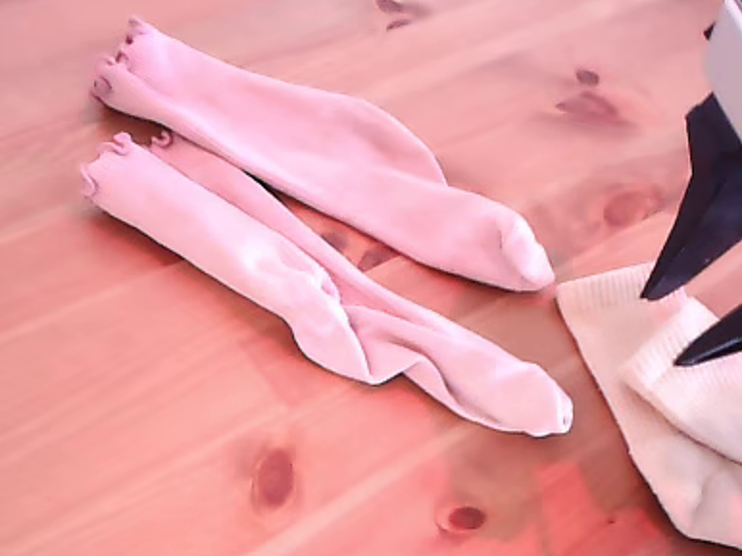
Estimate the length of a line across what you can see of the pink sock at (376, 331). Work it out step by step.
True span ≈ 23.7 cm
Endpoints: (100, 149), (535, 436)
Span in pixels = √((535 - 100)² + (436 - 149)²) = 521 px
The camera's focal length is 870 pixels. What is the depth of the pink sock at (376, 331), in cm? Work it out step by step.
Depth = focal length × true span / span in pixels = 870 × 23.7 / 521 = 39.6 cm
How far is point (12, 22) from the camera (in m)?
0.460
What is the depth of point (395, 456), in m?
0.385
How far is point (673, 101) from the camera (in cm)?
55.0
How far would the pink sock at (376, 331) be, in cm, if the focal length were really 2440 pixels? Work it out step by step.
Depth = focal length × true span / span in pixels = 2440 × 23.7 / 521 = 111.0 cm
